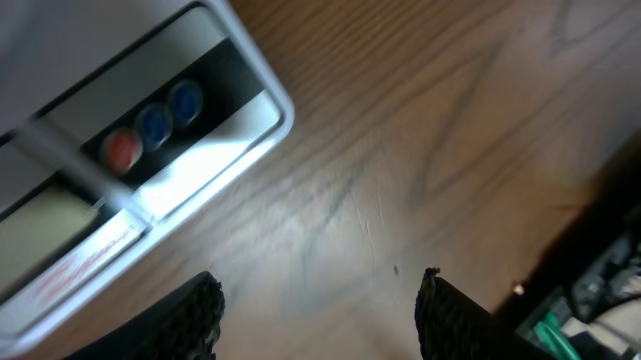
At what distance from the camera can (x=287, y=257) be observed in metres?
0.177

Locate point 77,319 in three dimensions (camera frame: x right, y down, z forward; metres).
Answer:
(-0.109, 0.062, 0.142)

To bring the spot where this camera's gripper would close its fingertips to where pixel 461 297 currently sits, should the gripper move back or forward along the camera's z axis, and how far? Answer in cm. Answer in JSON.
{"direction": "back", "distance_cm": 1.7}

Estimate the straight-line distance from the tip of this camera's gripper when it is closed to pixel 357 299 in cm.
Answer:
12.1

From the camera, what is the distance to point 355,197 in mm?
183

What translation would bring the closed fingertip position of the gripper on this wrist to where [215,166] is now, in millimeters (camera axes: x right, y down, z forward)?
(-43, -39, 38)

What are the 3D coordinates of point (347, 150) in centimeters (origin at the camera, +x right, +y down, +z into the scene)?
(1.2, -1.6, 17.2)

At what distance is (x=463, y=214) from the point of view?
0.224m

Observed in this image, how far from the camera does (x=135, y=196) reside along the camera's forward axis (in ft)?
0.402

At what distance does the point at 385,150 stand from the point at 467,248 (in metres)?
0.111

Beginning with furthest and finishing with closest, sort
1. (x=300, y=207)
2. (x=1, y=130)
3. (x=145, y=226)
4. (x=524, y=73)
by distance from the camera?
(x=524, y=73) > (x=300, y=207) > (x=145, y=226) > (x=1, y=130)

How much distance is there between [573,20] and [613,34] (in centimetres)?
4.9

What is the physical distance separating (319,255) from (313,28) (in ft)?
0.387

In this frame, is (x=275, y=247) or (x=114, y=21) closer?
(x=114, y=21)

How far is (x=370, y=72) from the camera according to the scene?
0.165m

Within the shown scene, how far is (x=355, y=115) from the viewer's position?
0.552ft

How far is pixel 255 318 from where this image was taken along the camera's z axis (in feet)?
0.590

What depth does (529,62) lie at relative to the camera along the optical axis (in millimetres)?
207

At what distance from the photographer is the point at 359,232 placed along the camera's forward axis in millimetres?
191

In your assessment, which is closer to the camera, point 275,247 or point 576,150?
point 275,247

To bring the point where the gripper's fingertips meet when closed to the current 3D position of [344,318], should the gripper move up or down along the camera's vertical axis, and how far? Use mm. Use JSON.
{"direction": "down", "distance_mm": 54}

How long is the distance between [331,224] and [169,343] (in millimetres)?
122

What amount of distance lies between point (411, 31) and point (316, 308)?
0.164 meters

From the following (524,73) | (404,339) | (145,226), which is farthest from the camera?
(404,339)

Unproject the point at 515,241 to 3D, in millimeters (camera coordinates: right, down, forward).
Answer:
(153, 49, 258)

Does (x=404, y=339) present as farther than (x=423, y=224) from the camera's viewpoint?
Yes

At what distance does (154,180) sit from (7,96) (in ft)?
0.156
